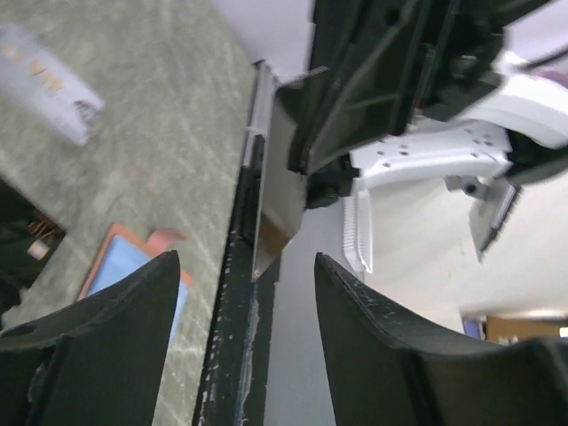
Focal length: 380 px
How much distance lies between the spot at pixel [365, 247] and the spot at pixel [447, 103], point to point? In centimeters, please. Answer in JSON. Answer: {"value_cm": 65.9}
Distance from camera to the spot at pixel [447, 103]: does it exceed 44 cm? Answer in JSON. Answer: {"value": false}
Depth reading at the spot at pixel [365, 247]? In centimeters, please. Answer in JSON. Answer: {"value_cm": 95.0}
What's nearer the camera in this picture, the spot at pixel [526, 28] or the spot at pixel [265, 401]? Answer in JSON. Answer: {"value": "spot at pixel [265, 401]"}
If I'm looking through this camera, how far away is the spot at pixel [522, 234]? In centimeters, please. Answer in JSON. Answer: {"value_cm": 156.7}
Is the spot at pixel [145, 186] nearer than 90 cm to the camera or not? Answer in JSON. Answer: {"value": true}
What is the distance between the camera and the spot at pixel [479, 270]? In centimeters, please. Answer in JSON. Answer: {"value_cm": 185.5}
